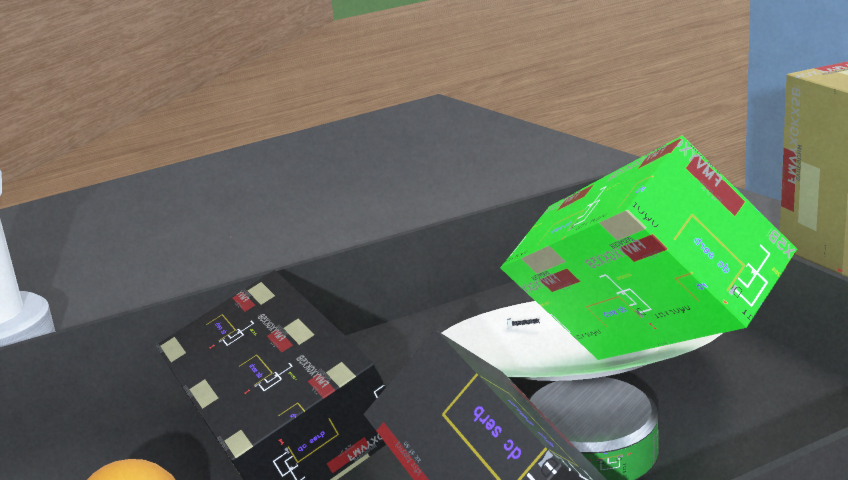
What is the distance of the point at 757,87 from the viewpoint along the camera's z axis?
7.587 ft

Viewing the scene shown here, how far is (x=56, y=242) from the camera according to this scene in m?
1.118

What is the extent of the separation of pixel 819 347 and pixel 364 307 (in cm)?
34.6

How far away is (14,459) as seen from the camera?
735 millimetres

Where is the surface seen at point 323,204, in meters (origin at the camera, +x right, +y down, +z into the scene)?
(-0.109, -0.038, 1.151)

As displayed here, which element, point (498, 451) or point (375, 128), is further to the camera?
point (375, 128)

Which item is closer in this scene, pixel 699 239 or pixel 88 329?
pixel 699 239

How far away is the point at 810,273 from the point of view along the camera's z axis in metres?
0.740

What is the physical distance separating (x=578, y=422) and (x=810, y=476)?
0.484ft

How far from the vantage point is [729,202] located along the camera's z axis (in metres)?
0.582

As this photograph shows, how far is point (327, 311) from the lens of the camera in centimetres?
84.5

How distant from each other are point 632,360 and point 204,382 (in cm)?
28.2

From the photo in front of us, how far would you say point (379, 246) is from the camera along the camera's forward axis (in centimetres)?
84.9

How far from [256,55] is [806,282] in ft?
13.909

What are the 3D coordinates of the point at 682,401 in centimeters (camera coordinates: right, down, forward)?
(17.7, 11.0, 72.7)

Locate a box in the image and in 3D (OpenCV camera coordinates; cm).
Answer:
(278,384), at (-9.0, 9.0, 65.9)

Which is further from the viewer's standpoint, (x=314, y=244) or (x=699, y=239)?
(x=314, y=244)

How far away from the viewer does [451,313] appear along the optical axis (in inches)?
34.61
